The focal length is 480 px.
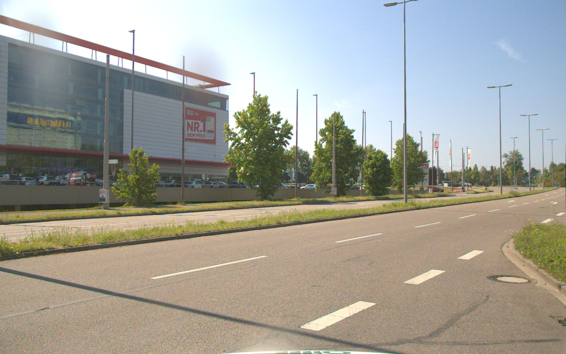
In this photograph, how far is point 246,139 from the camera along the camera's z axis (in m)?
47.6

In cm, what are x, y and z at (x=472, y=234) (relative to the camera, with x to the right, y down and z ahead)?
(590, 183, 1521)

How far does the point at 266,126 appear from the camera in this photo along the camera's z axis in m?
47.4

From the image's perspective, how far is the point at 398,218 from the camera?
69.7ft

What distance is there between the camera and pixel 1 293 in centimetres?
666

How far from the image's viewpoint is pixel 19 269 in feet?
27.7

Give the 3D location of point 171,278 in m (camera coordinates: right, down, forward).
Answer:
(-1.92, 1.63, 7.84)

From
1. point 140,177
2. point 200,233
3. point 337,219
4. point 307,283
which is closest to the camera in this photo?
point 307,283

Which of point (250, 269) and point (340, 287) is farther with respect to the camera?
point (250, 269)

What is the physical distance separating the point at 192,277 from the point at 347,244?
18.1ft

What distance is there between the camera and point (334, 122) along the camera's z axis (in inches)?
2387

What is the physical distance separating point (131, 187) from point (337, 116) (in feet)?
107

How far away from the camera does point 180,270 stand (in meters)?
8.60

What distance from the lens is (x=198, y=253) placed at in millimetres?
10458

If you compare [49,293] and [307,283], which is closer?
[49,293]

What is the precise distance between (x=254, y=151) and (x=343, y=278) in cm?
3927

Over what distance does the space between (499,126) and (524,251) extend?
160 ft

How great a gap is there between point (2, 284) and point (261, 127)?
39861mm

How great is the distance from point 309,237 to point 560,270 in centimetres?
697

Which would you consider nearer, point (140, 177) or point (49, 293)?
point (49, 293)

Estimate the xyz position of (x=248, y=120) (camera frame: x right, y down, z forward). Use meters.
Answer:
(-3.89, -5.07, 46.93)

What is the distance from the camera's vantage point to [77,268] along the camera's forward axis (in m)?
8.67

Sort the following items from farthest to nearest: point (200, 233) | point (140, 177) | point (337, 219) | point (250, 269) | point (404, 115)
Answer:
point (140, 177) > point (404, 115) > point (337, 219) > point (200, 233) > point (250, 269)
